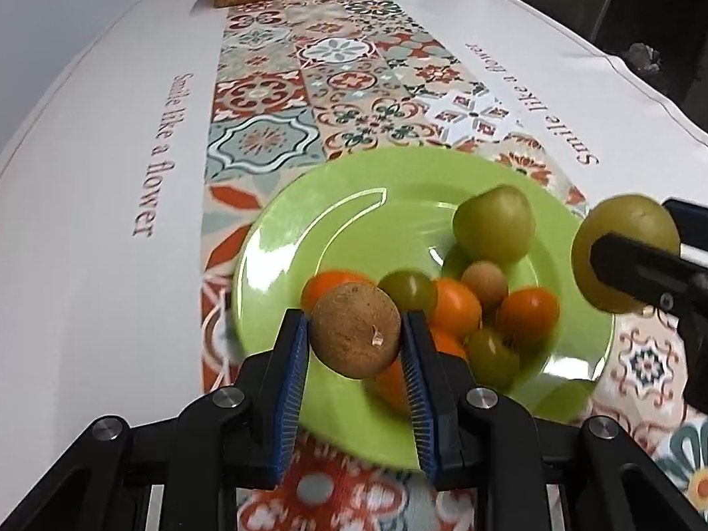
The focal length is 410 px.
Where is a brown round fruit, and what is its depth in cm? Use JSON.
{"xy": [354, 331], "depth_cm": 10.7}
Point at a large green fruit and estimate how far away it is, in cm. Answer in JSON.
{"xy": [627, 216], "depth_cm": 12.9}
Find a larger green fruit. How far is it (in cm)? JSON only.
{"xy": [494, 224], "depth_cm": 21.3}
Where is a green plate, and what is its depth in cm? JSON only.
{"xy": [331, 224], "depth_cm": 26.1}
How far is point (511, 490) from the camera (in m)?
0.049
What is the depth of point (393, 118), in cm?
37.0
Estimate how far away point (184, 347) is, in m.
0.210
